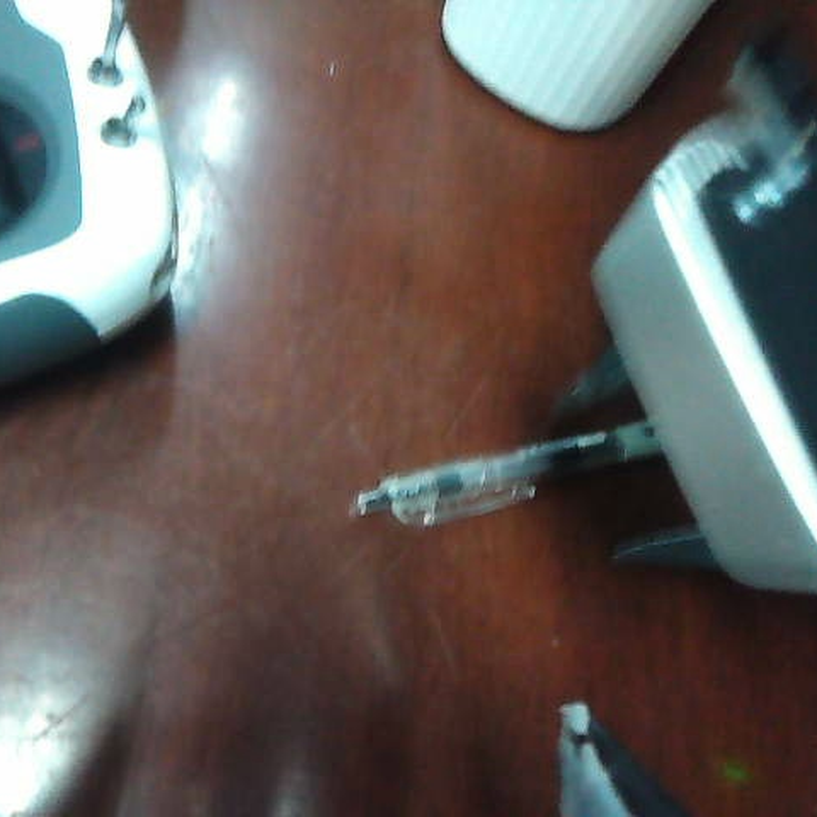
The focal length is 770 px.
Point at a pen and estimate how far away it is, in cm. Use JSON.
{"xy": [455, 487], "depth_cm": 23.7}
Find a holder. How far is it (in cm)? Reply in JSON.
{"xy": [565, 58], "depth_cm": 27.3}
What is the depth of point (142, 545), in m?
0.213
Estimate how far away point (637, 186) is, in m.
0.302
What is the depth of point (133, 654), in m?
0.201
